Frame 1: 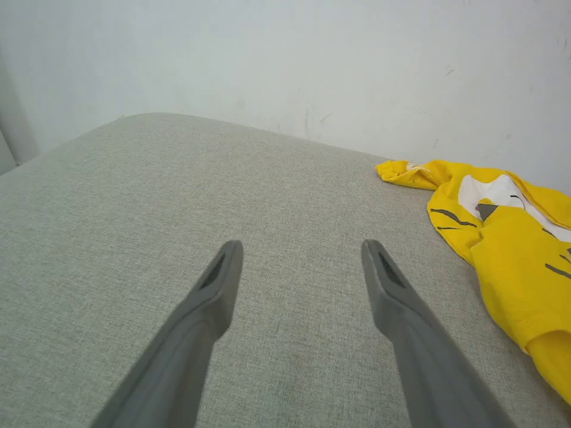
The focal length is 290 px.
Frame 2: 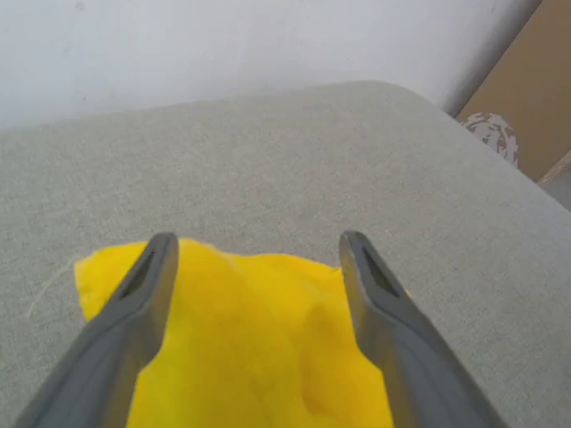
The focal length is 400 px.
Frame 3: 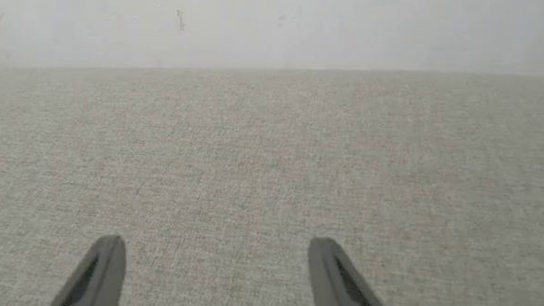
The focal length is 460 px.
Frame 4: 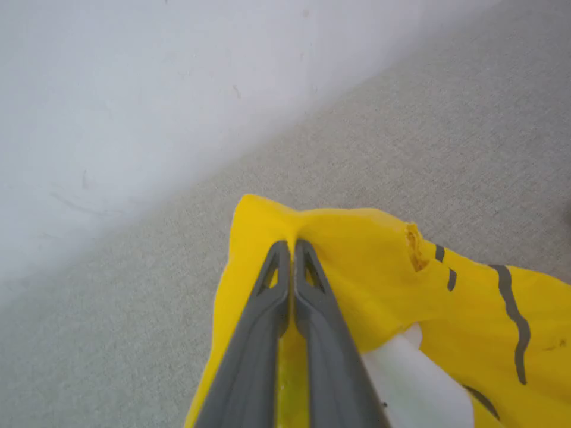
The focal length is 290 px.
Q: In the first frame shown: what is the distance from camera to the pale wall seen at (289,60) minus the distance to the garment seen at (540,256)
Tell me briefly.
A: Around 356 millimeters, I think.
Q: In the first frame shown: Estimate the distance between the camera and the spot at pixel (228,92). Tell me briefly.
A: About 612 millimeters from the camera.
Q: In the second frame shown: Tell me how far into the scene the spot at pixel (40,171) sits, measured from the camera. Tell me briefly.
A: Depth: 286 millimeters.
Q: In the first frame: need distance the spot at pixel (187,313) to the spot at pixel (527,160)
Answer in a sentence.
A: It's about 688 millimeters.
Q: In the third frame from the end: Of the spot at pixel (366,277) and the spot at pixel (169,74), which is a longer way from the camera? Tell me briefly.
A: Looks like the spot at pixel (169,74).
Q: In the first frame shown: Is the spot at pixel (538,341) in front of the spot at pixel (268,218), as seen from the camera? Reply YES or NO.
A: YES.
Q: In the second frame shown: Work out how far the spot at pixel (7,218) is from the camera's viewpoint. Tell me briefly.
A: Approximately 250 millimeters.
